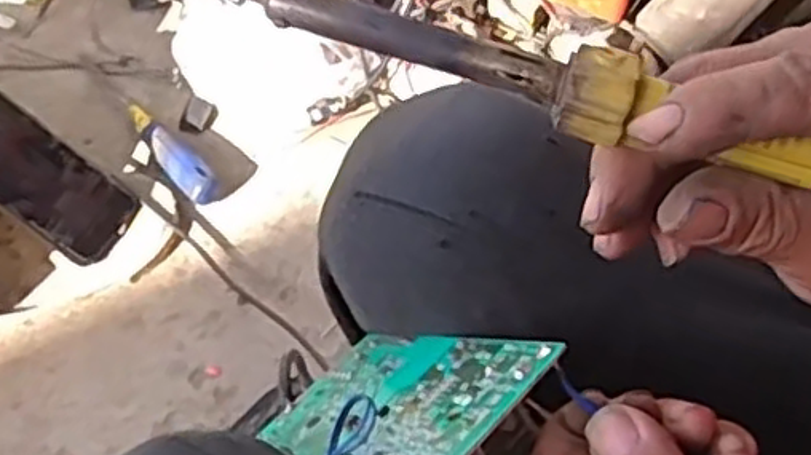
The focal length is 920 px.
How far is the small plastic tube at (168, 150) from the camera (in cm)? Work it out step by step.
Edge pixels: (129, 113), (217, 200)
Actual size ≈ 11.8 cm
Size in pixels = √((217 - 129)² + (200 - 113)²) = 124 px
Depth = focal length × actual size / size in pixels = 920 × 11.8 / 124 = 87.5 cm
